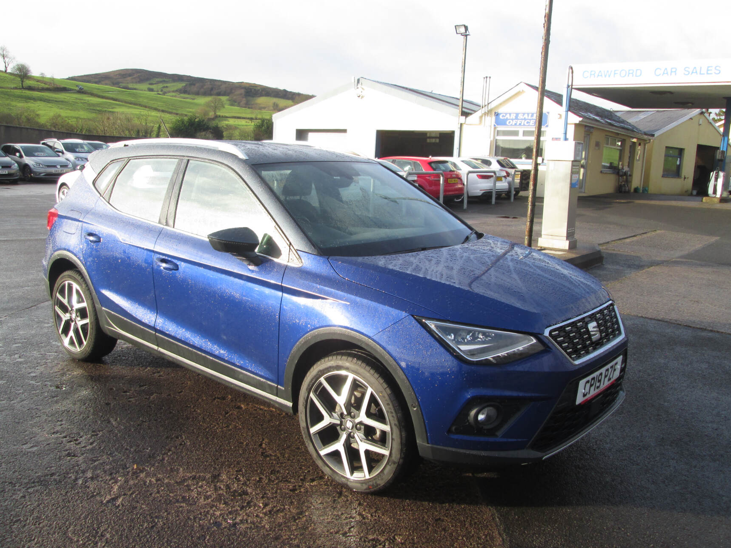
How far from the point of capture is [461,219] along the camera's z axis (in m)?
4.33

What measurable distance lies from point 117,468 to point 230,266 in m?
1.23

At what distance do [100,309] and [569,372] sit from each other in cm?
319

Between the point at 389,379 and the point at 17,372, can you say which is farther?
the point at 17,372

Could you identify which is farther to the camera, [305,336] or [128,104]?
[128,104]

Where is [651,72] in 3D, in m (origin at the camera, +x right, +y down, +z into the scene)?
(9.88, -6.99, 21.83)

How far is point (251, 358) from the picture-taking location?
3386mm

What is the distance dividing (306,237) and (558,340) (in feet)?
4.46

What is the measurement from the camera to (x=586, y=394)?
2978mm

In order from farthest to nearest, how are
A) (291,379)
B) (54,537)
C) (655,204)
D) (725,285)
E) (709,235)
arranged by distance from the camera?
(655,204) > (709,235) > (725,285) > (291,379) > (54,537)

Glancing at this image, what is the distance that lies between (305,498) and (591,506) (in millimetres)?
1402

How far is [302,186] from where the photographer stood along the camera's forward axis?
369 cm

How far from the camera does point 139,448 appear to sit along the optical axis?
11.5ft

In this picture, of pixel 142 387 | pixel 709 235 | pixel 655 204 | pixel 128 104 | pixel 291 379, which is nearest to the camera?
pixel 291 379

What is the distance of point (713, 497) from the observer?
3.19 metres

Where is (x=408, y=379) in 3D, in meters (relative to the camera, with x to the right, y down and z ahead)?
(0.19, 0.47, 2.76)

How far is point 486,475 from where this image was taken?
3.39 metres

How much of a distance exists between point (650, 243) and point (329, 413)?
11804 millimetres

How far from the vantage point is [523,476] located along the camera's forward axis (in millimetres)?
3364

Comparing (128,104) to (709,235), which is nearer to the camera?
(709,235)

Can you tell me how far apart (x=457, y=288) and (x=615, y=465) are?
4.88 feet

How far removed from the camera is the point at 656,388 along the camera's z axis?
15.3ft

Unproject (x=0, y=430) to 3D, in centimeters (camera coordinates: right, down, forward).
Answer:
(-216, 93, 366)
